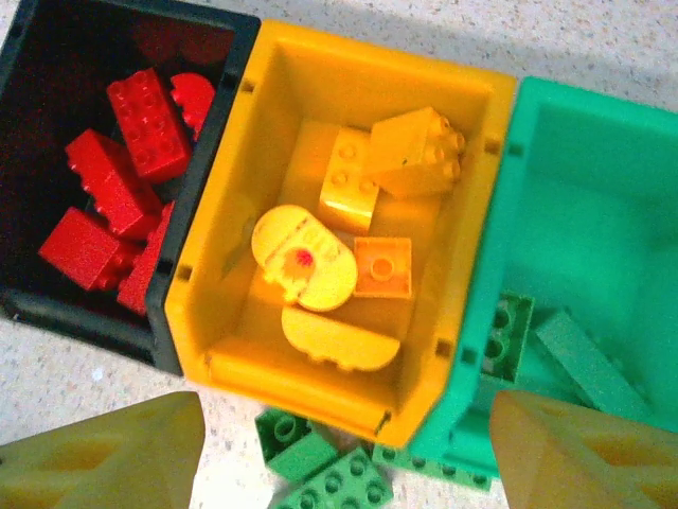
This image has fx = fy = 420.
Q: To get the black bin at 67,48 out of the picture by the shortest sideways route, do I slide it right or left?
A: left
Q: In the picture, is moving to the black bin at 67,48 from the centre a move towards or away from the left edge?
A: towards
